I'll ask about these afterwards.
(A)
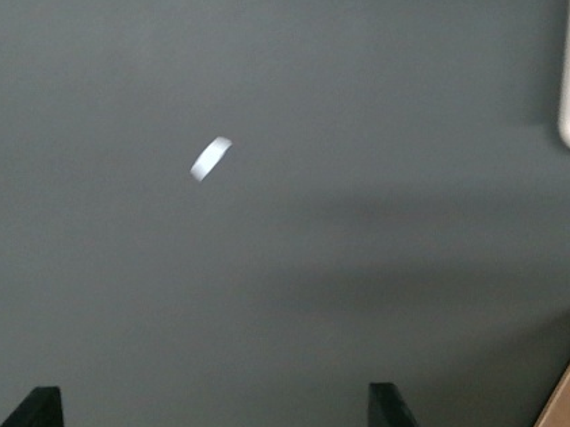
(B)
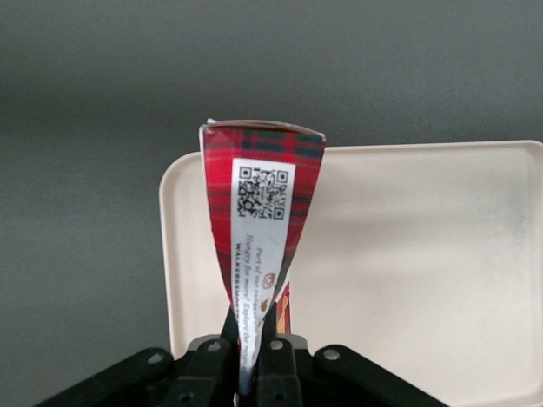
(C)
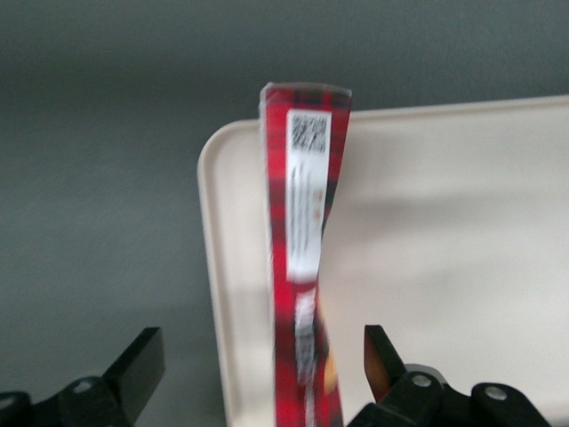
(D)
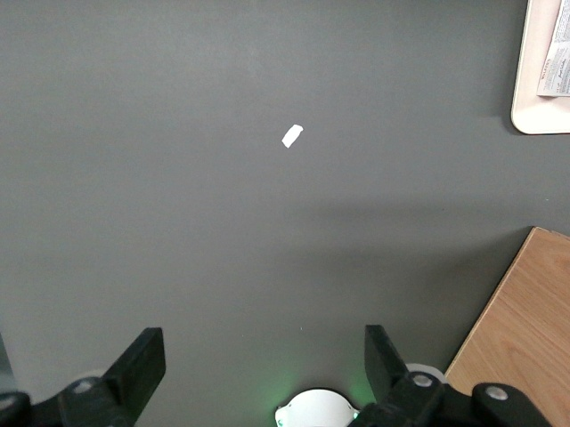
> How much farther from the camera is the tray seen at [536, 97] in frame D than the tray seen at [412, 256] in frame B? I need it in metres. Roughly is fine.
0.21m.
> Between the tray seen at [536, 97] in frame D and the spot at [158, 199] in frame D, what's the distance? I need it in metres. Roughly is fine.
0.64m.
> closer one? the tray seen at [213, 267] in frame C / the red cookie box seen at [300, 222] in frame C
The red cookie box.
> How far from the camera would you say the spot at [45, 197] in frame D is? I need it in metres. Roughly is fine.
0.63m.
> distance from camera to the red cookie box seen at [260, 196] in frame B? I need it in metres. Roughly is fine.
0.11m.
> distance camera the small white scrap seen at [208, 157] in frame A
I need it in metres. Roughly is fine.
0.54m.
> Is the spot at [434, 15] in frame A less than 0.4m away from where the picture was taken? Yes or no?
No.
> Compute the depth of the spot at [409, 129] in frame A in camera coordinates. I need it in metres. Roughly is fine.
0.53m.
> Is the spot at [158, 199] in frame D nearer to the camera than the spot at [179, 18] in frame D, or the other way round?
The spot at [179, 18] in frame D.
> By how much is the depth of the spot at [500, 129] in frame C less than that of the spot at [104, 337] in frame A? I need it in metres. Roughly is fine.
0.32m.
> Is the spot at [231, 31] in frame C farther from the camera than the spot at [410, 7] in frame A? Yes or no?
No.
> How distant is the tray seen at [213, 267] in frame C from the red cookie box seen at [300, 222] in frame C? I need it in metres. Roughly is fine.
0.14m.
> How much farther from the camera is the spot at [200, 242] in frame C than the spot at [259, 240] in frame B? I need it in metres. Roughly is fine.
0.16m.
